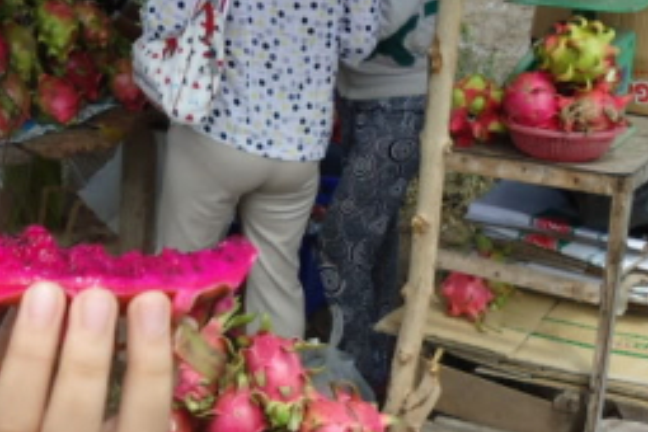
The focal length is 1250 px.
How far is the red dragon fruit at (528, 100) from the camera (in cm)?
347.5
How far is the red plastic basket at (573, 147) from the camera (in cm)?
343.2
